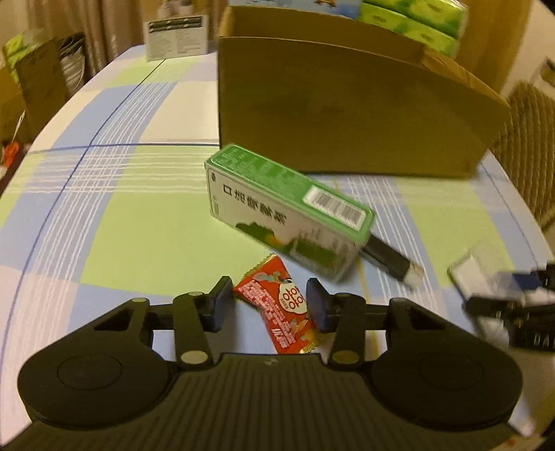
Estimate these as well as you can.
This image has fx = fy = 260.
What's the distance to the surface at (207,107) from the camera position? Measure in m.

0.315 m.

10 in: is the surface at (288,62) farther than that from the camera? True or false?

False

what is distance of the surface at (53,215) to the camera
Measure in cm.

Looks like 18.8 cm.

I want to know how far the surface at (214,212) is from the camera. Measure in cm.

Roughly 20.4 cm.

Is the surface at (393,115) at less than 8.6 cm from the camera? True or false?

False

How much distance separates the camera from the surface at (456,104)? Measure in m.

0.186 m.

